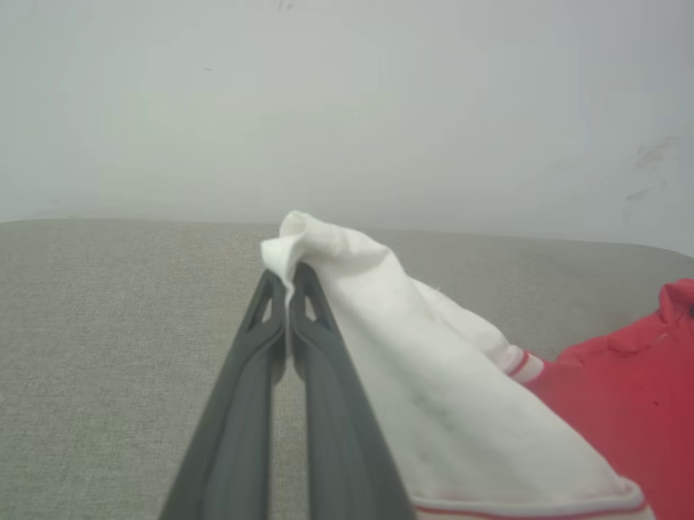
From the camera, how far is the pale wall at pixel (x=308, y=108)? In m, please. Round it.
approximately 0.55 meters
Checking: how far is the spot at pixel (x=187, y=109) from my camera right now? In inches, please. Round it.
approximately 20 inches
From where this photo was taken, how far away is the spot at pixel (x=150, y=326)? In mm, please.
approximately 275 millimeters
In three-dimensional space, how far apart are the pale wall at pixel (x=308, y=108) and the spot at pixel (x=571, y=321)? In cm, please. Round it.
approximately 45 centimeters
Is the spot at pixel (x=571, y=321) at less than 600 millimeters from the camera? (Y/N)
Y
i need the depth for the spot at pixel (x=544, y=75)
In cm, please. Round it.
approximately 60 centimeters
